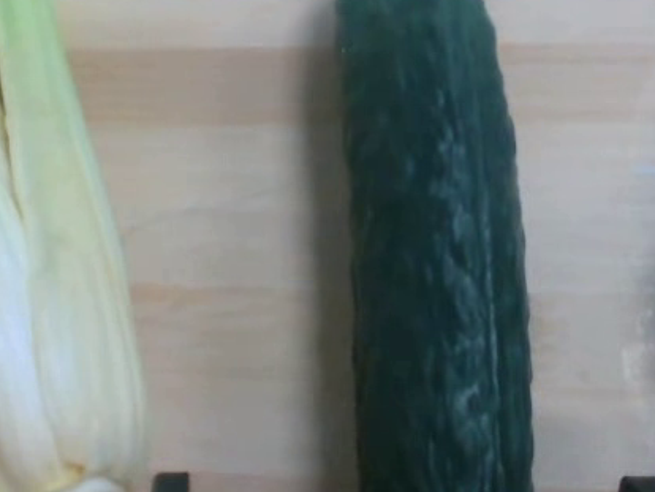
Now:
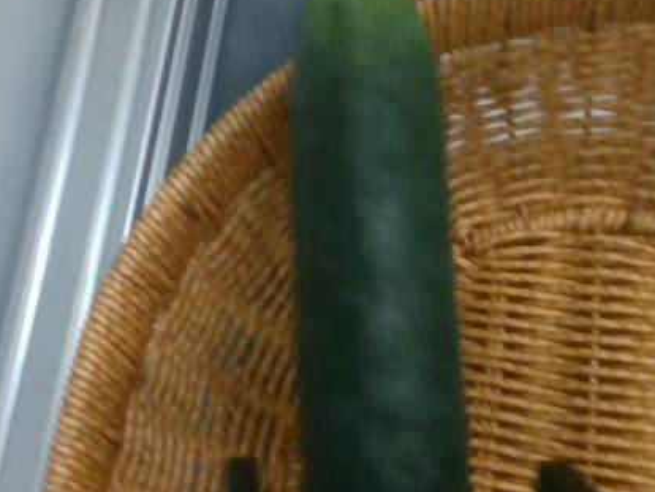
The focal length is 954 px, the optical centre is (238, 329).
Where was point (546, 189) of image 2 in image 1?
out of view
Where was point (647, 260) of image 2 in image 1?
out of view
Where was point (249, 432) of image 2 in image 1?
out of view
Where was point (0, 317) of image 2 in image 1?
out of view
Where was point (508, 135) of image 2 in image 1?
out of view
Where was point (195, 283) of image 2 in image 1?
out of view
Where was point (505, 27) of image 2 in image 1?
out of view
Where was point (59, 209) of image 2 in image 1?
out of view
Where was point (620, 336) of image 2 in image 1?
out of view
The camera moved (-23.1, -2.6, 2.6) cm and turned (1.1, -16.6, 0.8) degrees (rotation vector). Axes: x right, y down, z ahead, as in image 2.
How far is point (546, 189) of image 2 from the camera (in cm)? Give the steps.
Same point in image 1: out of view, so can't triangulate
Depth ≈ 29.8 cm
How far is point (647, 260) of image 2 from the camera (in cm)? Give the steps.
Same point in image 1: out of view, so can't triangulate
Depth ≈ 29.2 cm
